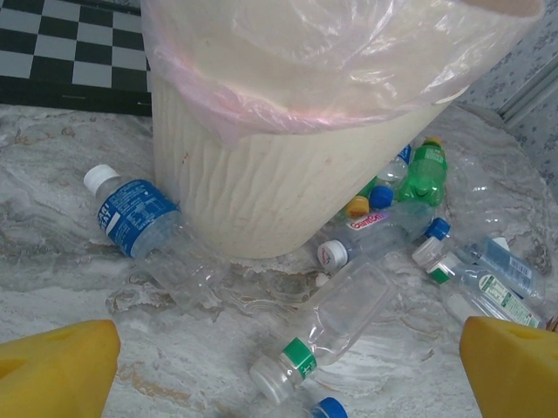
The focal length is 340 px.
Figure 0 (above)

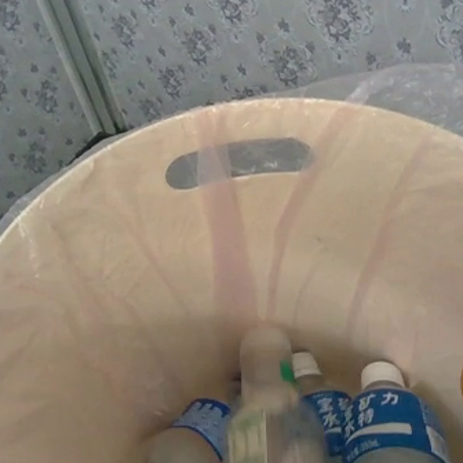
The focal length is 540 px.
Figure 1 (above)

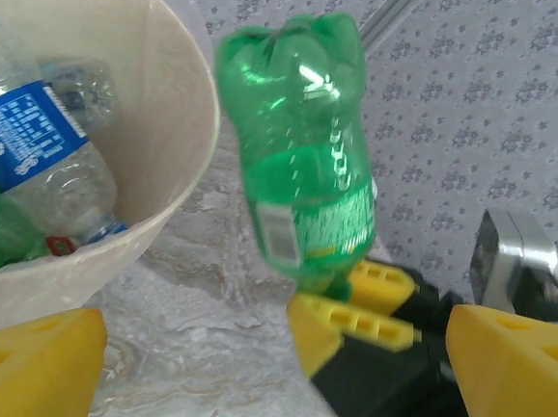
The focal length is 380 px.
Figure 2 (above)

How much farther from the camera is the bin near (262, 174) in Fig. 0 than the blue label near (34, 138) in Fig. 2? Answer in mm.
52 mm
